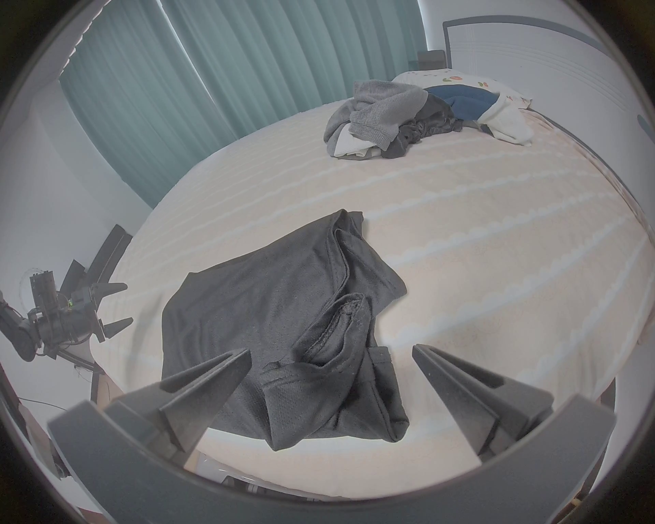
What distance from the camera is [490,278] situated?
0.444 feet

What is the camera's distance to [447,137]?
0.966 feet

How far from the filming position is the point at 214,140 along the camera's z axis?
48.48 inches

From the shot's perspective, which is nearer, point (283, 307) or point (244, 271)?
point (283, 307)

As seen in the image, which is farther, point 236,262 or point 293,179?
point 293,179

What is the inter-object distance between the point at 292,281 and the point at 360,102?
1.242ft

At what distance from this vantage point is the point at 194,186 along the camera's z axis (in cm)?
67.1

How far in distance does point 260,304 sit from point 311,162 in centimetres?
33.3

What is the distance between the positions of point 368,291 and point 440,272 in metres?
0.075

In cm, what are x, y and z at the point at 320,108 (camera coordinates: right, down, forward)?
(-3.8, -87.9, 81.9)

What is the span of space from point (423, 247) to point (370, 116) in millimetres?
244

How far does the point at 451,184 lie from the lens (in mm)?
214

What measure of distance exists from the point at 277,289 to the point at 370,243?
0.116 m

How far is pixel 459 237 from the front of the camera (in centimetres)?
16.9

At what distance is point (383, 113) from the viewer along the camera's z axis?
24.0 cm

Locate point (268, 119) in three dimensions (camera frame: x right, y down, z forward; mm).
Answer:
(-481, -1164, 1166)

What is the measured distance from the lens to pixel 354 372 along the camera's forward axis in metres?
0.117

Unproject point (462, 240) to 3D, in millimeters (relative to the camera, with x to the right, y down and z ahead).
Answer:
(150, -24, 166)

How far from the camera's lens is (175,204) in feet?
2.050

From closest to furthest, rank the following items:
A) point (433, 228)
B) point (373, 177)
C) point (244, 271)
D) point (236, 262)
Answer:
point (433, 228) → point (244, 271) → point (236, 262) → point (373, 177)

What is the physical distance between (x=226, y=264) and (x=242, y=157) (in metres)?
0.607

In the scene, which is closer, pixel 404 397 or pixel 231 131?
pixel 404 397

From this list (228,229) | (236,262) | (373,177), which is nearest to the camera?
(236,262)
